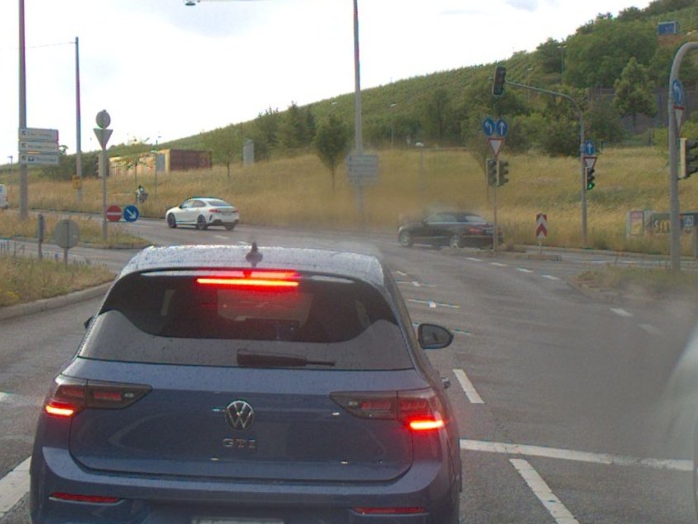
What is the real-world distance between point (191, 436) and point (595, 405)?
8.65 m

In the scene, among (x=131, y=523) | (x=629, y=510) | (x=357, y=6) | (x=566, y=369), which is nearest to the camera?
(x=131, y=523)

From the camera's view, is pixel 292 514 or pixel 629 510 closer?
pixel 292 514

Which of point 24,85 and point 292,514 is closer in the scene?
point 292,514

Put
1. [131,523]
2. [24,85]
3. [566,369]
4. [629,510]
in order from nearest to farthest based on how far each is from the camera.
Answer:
[131,523]
[629,510]
[566,369]
[24,85]

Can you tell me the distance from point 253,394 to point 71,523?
0.79 m

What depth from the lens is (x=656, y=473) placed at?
9256 millimetres

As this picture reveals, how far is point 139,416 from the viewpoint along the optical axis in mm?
4858

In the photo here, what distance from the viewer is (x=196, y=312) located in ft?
16.7

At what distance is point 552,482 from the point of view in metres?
8.57

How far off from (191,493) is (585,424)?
7.26 meters

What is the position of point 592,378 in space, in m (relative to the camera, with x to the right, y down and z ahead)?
(2.67, 1.23, 14.86)

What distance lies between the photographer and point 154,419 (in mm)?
4824

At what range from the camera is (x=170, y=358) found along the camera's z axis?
16.0 feet

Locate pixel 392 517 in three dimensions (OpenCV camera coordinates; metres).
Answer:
(0.16, 0.88, 4.83)

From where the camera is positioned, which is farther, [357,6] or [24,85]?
[357,6]

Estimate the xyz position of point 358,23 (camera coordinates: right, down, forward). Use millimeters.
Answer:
(507, -11690, 68183)

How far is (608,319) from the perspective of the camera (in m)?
23.3

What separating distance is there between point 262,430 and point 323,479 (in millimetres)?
278

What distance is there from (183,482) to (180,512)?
16cm

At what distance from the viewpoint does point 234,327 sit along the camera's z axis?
499cm

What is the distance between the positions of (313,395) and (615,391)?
31.6 ft

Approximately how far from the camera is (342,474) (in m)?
4.87
